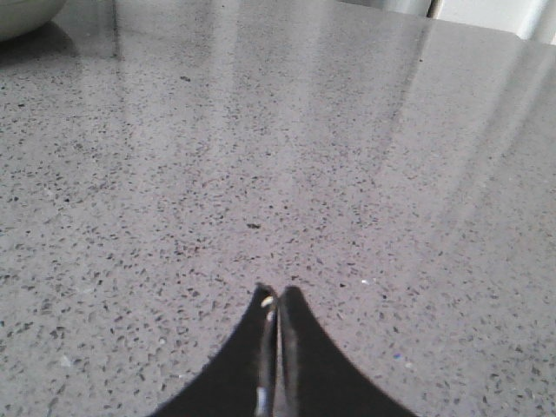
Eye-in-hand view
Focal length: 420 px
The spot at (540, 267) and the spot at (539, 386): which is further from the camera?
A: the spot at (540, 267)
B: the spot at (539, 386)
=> A: the spot at (540, 267)
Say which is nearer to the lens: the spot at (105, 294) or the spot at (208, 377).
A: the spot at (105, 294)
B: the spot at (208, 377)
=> B: the spot at (208, 377)
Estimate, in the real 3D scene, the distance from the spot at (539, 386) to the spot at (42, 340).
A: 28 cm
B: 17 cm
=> B: 17 cm
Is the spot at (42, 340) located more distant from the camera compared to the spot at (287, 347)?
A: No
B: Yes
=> B: Yes
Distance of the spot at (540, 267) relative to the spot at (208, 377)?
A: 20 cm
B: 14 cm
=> A: 20 cm
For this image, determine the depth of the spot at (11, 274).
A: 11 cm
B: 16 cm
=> B: 16 cm
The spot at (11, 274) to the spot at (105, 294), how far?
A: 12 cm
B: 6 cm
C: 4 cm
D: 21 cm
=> C: 4 cm
